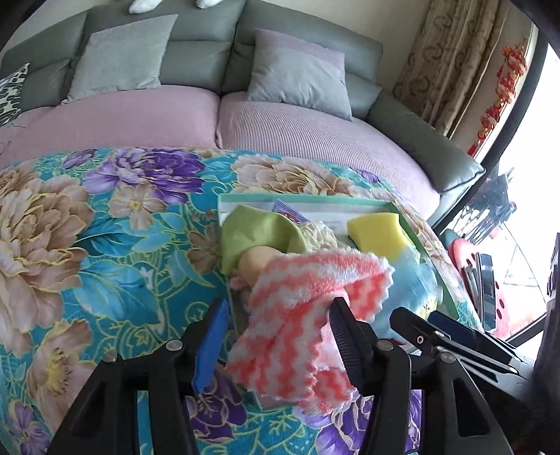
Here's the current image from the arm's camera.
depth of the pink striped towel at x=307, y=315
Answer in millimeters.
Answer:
121 mm or so.
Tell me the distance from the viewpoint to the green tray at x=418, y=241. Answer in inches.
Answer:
12.2 in or so.
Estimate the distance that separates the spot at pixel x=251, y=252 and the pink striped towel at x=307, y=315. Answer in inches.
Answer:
Looks like 3.3 in.
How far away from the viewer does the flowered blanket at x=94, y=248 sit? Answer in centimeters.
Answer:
18.9 cm from the camera.
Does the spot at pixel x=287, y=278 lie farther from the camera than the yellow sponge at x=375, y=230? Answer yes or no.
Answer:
No.
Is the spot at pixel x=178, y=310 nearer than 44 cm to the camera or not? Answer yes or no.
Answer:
Yes.
